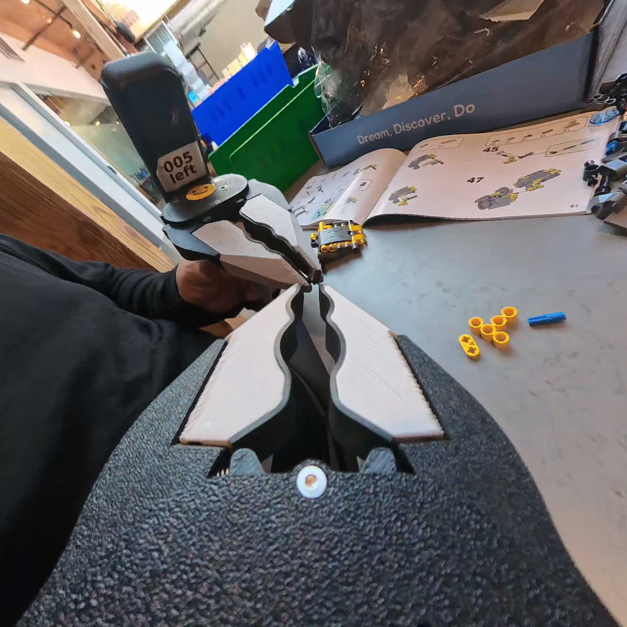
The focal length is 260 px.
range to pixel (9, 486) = 5.1 inches.
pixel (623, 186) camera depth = 6.5 inches.
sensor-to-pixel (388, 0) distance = 12.0 inches.
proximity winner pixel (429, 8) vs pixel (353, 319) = Pixel (353, 319).
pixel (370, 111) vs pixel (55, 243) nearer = Pixel (370, 111).
